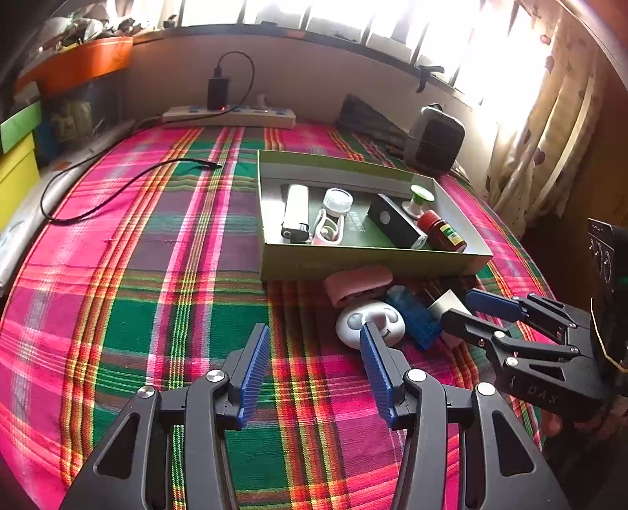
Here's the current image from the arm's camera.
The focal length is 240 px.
x, y, z in cm of the white rounded gadget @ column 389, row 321 relative to the camera (x right, y down, z forward)?
Answer:
(4.7, 3.4, 14.4)
Where is the red bottle located with respect to the camera? Answer as x, y, z in cm, with axes x right, y down, z forward.
Answer:
(13.3, -2.9, 22.2)
